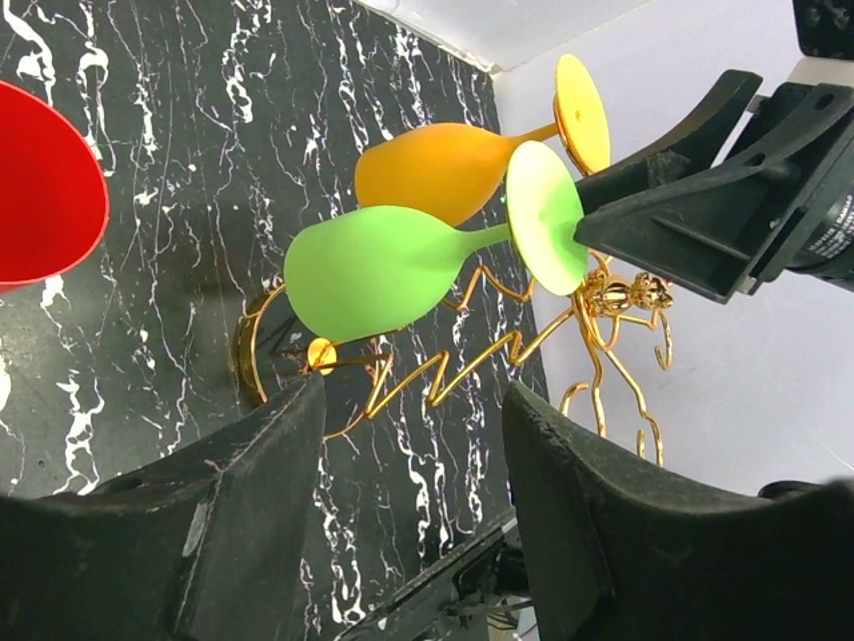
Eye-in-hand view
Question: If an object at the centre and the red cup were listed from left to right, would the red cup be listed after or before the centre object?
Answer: before

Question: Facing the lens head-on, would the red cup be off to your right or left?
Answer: right

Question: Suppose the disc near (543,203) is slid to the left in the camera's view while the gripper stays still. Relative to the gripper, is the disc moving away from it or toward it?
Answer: toward it

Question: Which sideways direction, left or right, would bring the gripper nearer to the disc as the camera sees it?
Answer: right

